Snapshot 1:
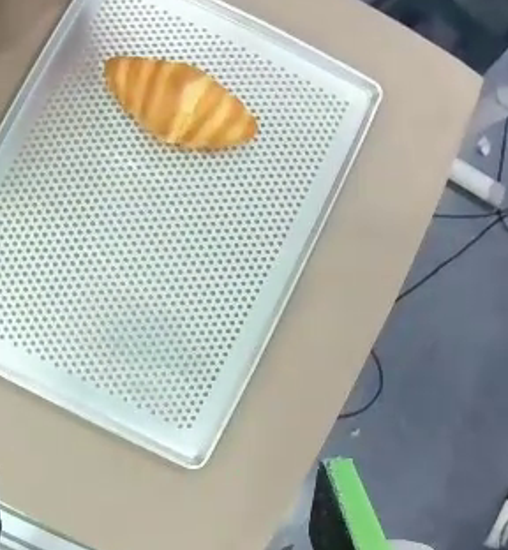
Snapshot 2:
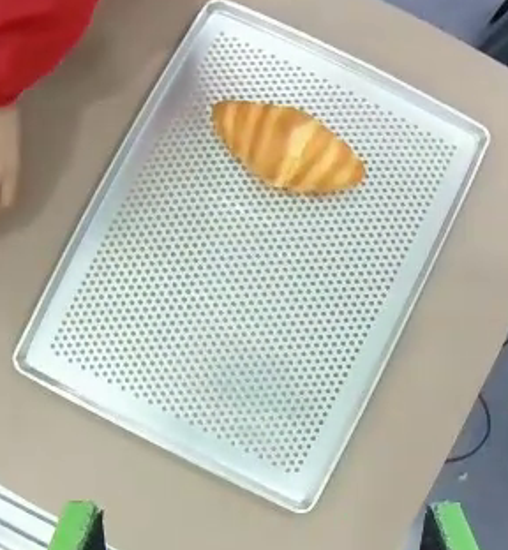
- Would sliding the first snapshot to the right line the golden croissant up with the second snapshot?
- Yes.
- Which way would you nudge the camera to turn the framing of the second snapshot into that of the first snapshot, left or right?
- Right.
